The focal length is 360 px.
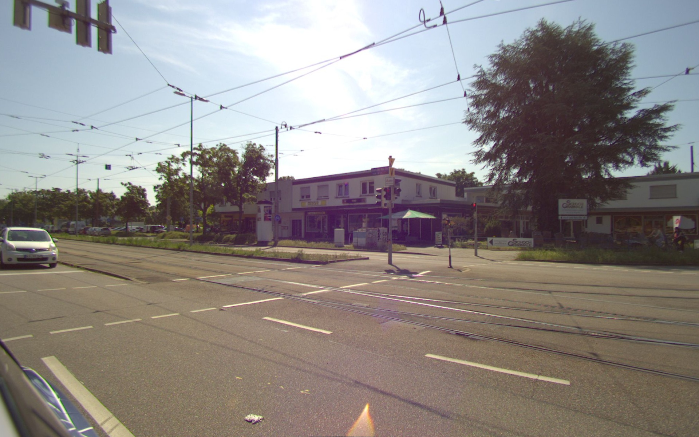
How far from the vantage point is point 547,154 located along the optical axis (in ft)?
90.6

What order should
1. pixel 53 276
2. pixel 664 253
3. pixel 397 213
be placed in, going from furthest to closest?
pixel 397 213, pixel 664 253, pixel 53 276

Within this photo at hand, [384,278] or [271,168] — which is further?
[271,168]

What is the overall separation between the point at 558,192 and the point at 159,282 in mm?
30341

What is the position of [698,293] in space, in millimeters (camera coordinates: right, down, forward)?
(8526, 1789, 8748)

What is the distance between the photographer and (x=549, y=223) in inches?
1205

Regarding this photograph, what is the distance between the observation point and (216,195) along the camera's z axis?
43.8 m

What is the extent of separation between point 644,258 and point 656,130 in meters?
12.8

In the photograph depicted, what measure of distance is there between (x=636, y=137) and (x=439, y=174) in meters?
31.4

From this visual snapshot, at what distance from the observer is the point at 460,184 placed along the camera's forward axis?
59.7 metres

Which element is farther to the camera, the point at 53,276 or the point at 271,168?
the point at 271,168

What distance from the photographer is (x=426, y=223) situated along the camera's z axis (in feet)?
114

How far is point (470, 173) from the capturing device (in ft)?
192

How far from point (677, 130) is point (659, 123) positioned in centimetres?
435

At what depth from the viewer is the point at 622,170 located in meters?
29.8

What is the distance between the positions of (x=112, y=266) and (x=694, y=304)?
721 inches

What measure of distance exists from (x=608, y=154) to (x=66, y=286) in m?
32.1

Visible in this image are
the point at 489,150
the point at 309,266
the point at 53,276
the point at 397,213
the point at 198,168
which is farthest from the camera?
the point at 198,168

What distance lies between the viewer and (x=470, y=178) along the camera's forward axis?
189ft

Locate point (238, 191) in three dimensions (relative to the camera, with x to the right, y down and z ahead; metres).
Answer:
(-13.27, -3.20, 45.61)

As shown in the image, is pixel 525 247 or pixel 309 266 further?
pixel 525 247

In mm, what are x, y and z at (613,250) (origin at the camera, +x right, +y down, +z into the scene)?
(17306, 2056, 23355)

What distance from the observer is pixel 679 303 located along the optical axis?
745 centimetres
